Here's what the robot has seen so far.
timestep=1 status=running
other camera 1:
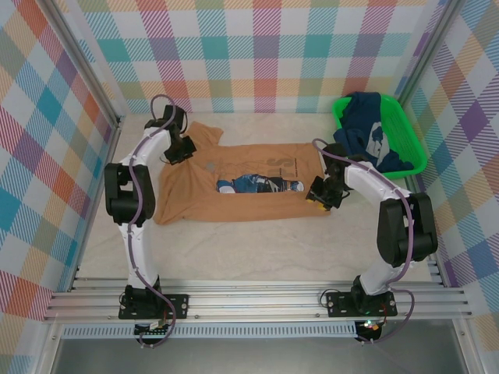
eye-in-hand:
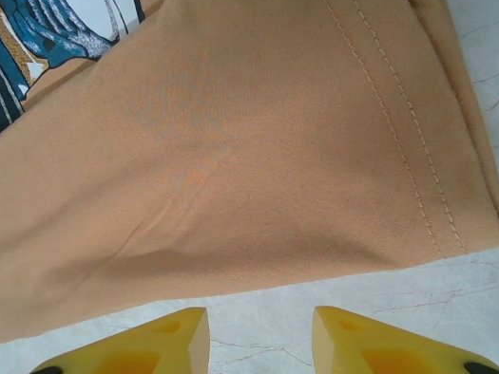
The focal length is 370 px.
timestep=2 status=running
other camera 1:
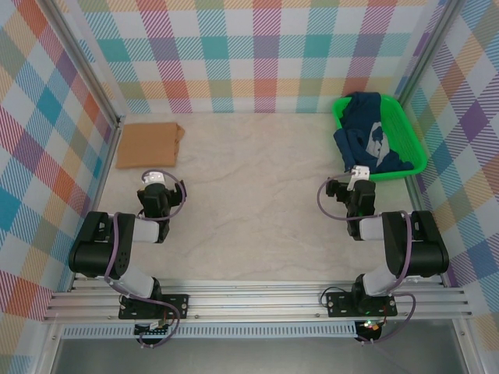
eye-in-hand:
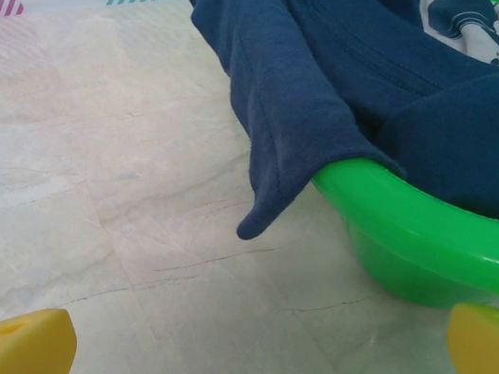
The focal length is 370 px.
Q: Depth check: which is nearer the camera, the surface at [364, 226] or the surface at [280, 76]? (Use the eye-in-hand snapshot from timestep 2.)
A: surface at [364, 226]
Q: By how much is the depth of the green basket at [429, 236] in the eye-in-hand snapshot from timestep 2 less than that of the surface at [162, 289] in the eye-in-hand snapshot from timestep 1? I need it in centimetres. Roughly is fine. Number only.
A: 10
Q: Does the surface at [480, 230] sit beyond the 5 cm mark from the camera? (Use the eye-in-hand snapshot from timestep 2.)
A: Yep.
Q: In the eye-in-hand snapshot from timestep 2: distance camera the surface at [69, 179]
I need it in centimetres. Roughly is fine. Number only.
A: 23
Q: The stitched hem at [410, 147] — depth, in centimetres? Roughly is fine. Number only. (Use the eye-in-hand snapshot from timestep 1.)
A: 12
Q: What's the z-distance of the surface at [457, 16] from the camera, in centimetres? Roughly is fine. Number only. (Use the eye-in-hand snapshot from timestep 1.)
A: 10
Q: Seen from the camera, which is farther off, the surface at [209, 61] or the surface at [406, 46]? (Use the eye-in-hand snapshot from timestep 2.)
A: surface at [209, 61]
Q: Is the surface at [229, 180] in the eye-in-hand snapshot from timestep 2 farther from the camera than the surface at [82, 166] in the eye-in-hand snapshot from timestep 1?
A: Yep.
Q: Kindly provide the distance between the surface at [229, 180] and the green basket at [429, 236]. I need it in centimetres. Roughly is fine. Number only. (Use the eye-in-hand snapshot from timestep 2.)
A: 15
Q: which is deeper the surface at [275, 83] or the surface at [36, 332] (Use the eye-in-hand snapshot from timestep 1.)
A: surface at [36, 332]
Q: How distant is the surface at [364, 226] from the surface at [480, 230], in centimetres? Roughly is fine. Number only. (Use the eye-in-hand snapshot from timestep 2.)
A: 2
